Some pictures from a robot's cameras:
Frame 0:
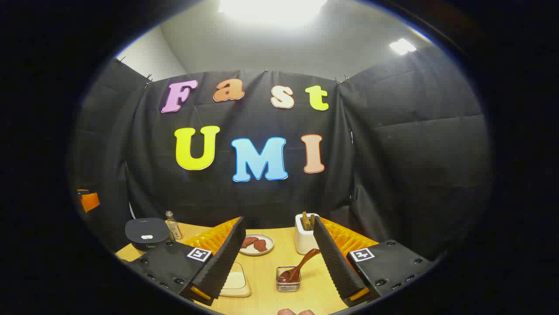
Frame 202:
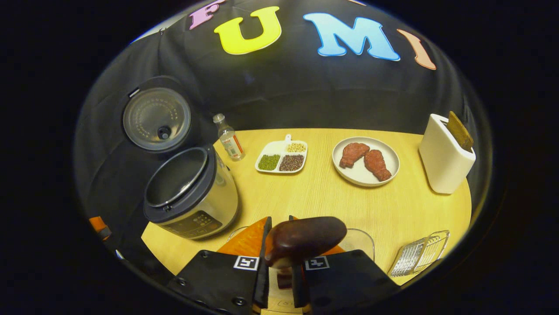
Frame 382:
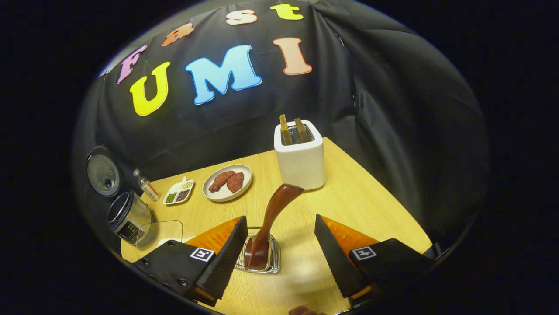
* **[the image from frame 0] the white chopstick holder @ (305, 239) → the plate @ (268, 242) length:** 10 inches.
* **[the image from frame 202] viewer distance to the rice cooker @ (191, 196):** 8 inches.
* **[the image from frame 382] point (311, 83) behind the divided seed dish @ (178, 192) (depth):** 9 inches.
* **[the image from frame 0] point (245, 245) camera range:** 24 inches.
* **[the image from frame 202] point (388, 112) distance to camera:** 20 inches.
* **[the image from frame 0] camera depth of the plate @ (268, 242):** 26 inches.
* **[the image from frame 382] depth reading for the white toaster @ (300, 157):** 13 inches.
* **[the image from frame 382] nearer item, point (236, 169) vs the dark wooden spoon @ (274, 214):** The dark wooden spoon @ (274, 214).
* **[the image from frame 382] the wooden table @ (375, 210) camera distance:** 11 inches.
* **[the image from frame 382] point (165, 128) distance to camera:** 24 inches.
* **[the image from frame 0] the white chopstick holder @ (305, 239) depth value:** 20 inches.
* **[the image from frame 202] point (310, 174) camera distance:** 16 inches.
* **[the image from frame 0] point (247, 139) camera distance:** 38 inches.
